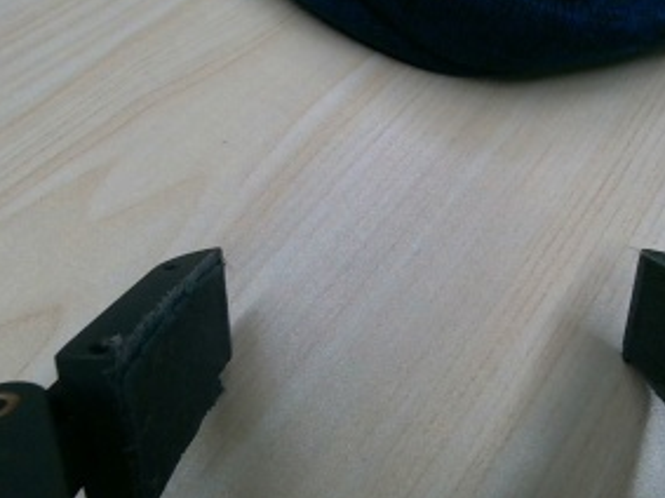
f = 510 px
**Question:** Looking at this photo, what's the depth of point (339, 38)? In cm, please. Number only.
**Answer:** 14.9

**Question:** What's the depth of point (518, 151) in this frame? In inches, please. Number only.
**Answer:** 5.0

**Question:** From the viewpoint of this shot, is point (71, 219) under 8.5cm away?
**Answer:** no

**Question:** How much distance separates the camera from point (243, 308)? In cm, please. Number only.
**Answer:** 11.3

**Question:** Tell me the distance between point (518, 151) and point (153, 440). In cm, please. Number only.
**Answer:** 10.4

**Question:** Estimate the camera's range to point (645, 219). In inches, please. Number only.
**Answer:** 4.5

